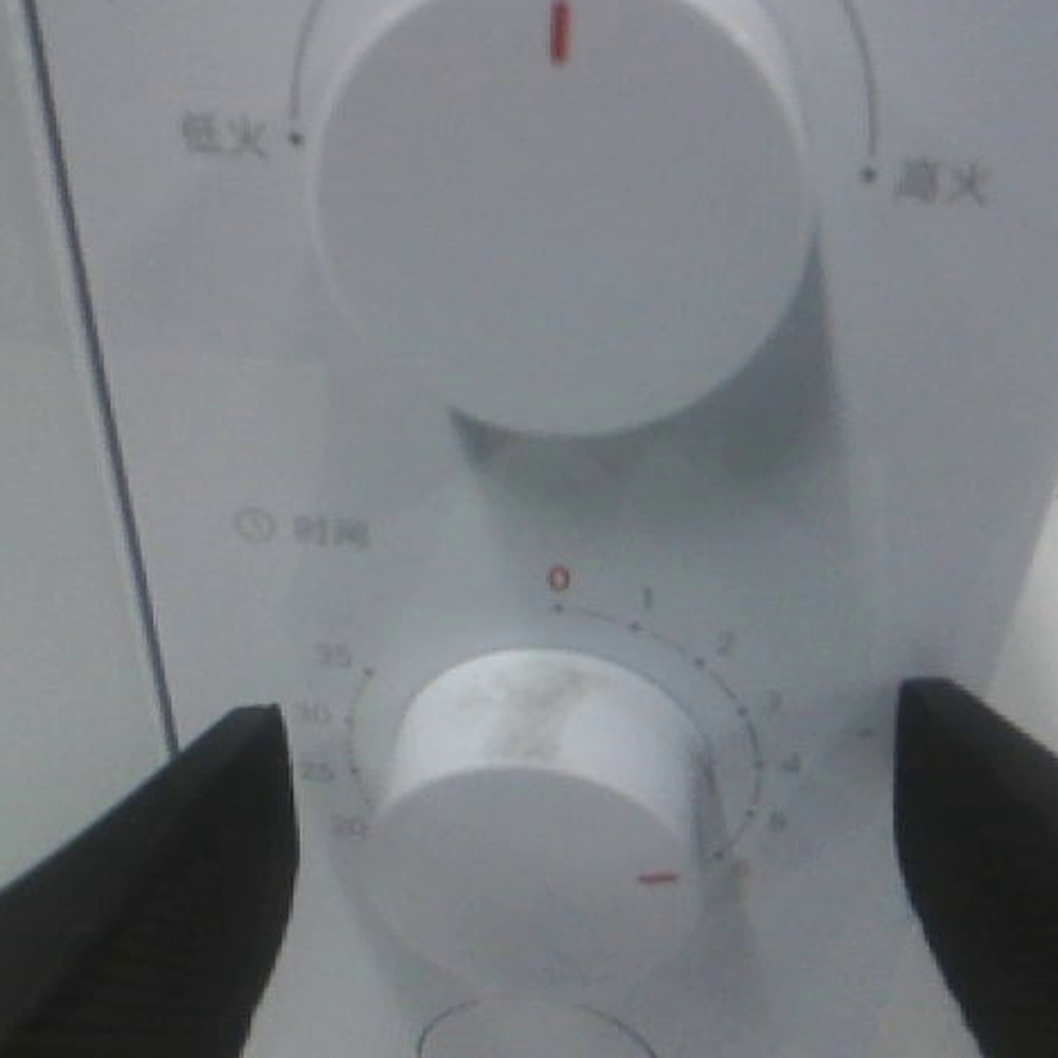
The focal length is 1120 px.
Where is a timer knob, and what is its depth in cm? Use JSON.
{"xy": [540, 813], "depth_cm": 11.4}
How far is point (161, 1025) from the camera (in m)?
0.086
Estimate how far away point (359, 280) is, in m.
0.086
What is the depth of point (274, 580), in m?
0.122
